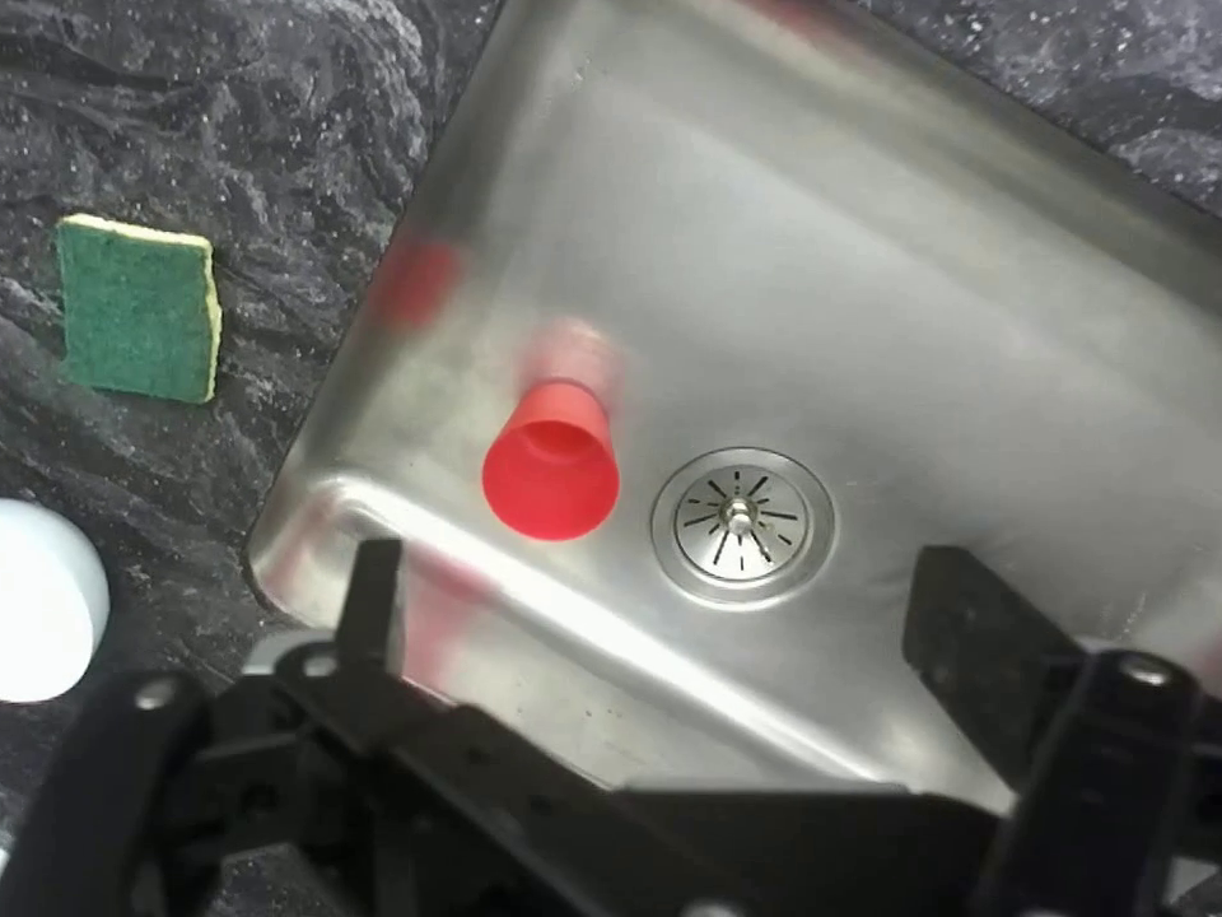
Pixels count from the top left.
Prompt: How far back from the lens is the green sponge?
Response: 43.4 cm.

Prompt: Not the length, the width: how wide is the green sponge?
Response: 7.6 cm.

